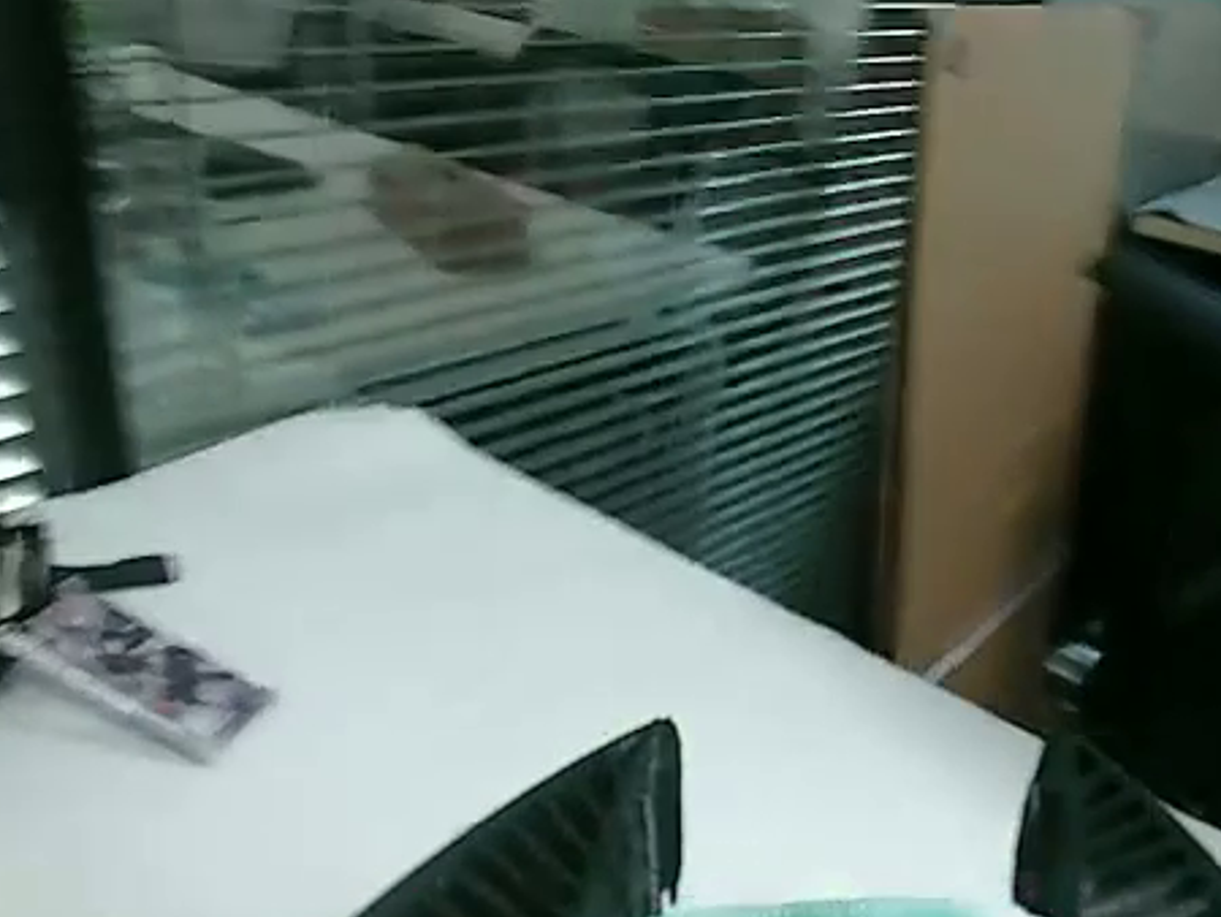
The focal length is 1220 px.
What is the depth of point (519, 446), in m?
0.890
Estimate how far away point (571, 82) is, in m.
0.811
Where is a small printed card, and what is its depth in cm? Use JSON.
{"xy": [128, 649], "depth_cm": 50.1}
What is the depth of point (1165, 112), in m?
1.368
